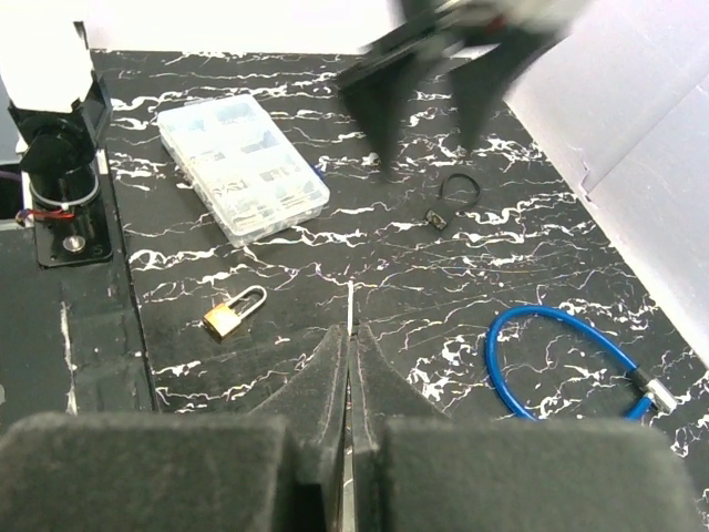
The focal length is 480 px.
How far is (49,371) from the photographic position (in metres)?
0.43

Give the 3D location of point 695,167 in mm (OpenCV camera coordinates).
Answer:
(477, -137, 667)

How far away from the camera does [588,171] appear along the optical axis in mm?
818

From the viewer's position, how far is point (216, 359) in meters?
0.48

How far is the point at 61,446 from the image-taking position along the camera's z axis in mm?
32

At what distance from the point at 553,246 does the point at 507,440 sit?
752 millimetres

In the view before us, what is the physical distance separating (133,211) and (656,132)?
730 mm

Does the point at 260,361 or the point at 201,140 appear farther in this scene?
the point at 201,140

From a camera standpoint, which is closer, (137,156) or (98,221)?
(98,221)

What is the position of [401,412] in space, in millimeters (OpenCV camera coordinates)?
(8, 24, 79)

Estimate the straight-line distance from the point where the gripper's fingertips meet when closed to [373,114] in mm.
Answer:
219

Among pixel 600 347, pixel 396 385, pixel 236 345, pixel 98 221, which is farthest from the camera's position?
pixel 600 347

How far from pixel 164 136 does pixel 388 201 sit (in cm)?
30.3

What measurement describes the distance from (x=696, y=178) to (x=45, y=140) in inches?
31.33

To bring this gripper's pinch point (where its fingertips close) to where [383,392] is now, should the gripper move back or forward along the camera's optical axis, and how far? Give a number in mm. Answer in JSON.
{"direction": "back", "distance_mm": 60}

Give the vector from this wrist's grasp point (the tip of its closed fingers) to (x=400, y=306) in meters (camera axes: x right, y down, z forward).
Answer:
(0.063, 0.030, 0.435)

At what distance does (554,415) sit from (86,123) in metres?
0.58

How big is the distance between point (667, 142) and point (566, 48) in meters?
0.24

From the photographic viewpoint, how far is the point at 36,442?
0.03 metres

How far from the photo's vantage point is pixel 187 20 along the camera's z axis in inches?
29.07

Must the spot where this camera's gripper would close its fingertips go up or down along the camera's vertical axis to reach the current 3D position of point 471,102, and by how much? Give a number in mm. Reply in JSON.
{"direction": "up", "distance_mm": 151}

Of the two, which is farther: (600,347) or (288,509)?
(600,347)

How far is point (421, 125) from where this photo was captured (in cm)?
80.3

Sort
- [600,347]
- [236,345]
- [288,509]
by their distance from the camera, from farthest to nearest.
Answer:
1. [600,347]
2. [236,345]
3. [288,509]

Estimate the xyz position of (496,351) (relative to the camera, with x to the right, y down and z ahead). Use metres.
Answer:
(0.174, 0.105, 0.585)

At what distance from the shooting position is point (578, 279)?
2.296 ft

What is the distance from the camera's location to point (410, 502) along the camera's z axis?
0.03 m
